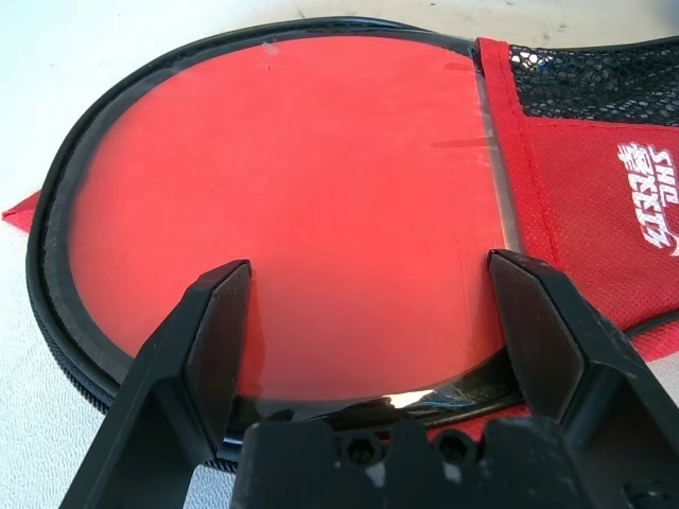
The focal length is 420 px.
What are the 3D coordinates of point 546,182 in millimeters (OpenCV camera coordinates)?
(67, -24, 136)

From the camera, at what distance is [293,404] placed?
11.0 centimetres

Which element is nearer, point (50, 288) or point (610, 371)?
point (610, 371)

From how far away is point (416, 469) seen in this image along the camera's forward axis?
0.06m

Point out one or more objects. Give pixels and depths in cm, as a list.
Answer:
- ping-pong paddle (308, 202): 14.1 cm

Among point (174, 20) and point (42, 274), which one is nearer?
point (42, 274)

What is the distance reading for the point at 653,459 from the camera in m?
0.06

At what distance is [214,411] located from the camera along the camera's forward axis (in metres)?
0.09

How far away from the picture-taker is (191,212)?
0.469 feet

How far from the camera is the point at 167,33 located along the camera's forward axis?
0.21m

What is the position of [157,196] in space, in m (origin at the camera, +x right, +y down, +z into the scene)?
(-0.065, -0.021, 0.147)

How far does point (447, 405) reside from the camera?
0.11 m

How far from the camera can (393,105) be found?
16.1cm

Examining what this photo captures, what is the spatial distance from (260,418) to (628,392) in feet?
0.27

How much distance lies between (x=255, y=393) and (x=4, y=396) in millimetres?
98

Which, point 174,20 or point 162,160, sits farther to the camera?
point 174,20

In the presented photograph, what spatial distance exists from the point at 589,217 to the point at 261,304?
0.10m

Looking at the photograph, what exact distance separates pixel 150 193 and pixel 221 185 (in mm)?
26
